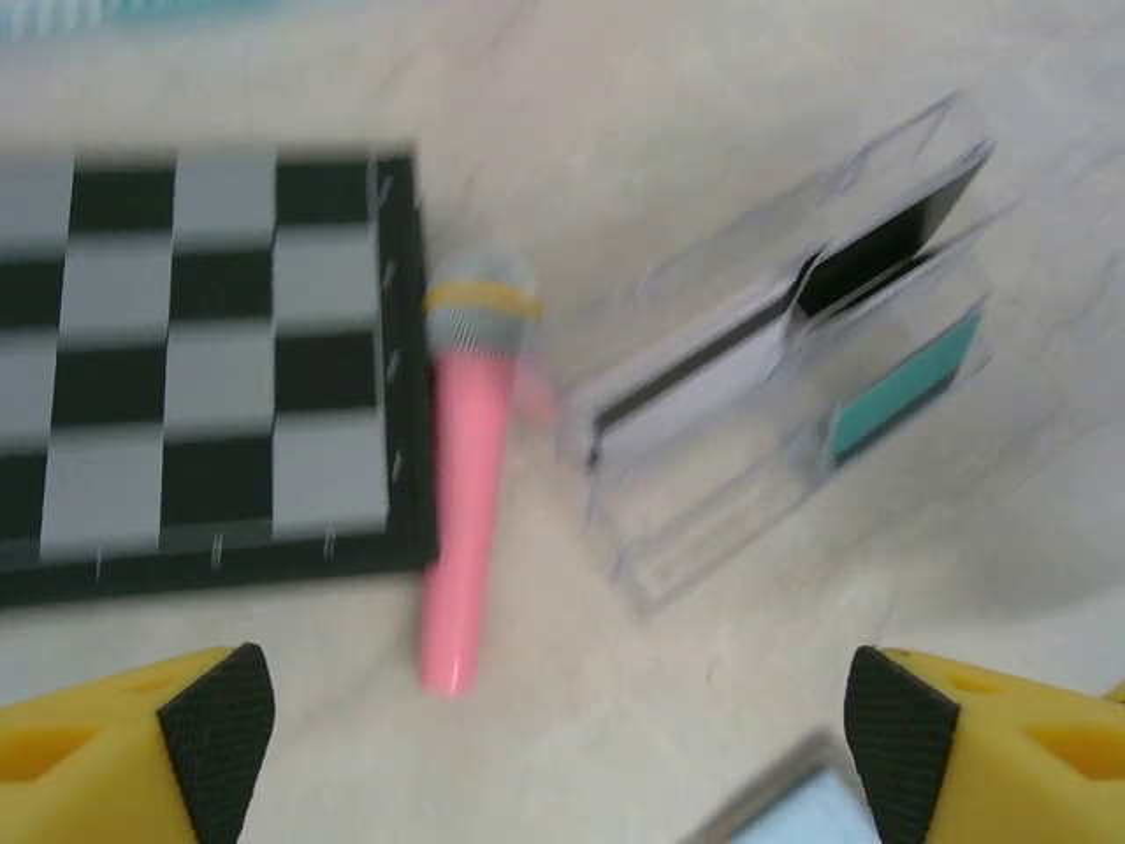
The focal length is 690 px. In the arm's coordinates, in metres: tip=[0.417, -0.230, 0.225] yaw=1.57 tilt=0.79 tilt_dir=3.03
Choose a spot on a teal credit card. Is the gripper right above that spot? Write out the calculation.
Teal credit card: at (906, 396)
Where the gripper would land: (498, 669)
Gap right in the picture ~ 0.175 m
Gap up in the picture ~ 0.112 m
Picture right, in the arm's axes = (cos(yaw), sin(yaw)) = (cos(1.57), sin(1.57)) = (0.001, 1.000)
Picture up, in the arm's axes = (-sin(yaw), cos(yaw)) = (-1.000, 0.001)
Move = gap right * picture right + gap up * picture up = 0.175 * (0.001, 1.000) + 0.112 * (-1.000, 0.001) = (-0.112, 0.175) m
Goal = tip + move = (0.417, -0.230) + (-0.112, 0.175) = (0.305, -0.055) m
Distance to move = sqrt((-0.112)**2 + 0.175**2) = 0.208 m
Lined up (within 0.02 m)? 0.208 >= 0.02, so no
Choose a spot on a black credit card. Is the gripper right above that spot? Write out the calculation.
Black credit card: at (888, 247)
Where the gripper would land: (498, 669)
Gap right in the picture ~ 0.143 m
Gap up in the picture ~ 0.153 m
Picture right, in the arm's axes = (cos(yaw), sin(yaw)) = (cos(1.57), sin(1.57)) = (0.001, 1.000)
Picture up, in the arm's axes = (-sin(yaw), cos(yaw)) = (-1.000, 0.001)
Move = gap right * picture right + gap up * picture up = 0.143 * (0.001, 1.000) + 0.153 * (-1.000, 0.001) = (-0.153, 0.143) m
Goal = tip + move = (0.417, -0.230) + (-0.153, 0.143) = (0.264, -0.087) m
Distance to move = sqrt((-0.153)**2 + 0.143**2) = 0.209 m
Lined up (within 0.02 m)? 0.209 >= 0.02, so no
